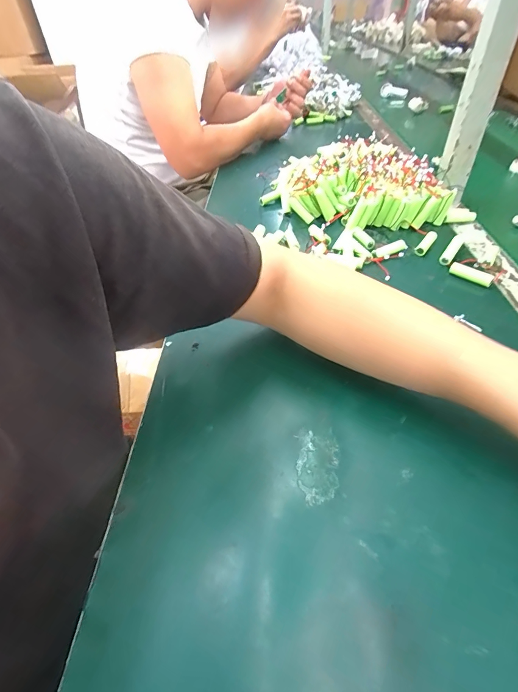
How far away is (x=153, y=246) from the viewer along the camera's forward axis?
23.0 centimetres

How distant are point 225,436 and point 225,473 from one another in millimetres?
35

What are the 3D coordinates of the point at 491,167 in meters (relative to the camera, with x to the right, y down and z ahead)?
(0.534, -0.410, 0.831)

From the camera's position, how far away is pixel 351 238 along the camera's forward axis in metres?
0.53

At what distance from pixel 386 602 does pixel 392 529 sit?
4.5 centimetres

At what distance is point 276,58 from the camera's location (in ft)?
5.31

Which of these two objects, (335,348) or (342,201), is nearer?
(335,348)

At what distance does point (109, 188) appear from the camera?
0.20 m

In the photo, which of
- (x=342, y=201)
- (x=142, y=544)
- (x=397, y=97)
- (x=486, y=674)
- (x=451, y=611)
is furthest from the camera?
(x=397, y=97)

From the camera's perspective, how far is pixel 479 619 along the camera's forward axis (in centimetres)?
21.8

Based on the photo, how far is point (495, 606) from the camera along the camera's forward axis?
22.2cm

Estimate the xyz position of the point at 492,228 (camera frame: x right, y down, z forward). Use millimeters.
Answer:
(382, -192, 591)

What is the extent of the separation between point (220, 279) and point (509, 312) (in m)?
0.35

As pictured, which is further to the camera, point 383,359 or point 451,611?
point 383,359

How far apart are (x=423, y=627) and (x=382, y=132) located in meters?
1.07

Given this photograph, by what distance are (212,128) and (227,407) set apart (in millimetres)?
698

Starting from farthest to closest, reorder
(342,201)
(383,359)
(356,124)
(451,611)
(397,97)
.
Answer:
1. (397,97)
2. (356,124)
3. (342,201)
4. (383,359)
5. (451,611)

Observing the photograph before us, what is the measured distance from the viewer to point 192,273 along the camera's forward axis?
0.25m

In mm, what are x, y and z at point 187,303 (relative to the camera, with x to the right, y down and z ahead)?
(-53, -31, 266)

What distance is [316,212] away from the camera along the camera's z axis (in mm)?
584

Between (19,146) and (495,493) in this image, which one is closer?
(19,146)

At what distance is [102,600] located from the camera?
0.781 ft

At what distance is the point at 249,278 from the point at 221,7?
1.04 meters
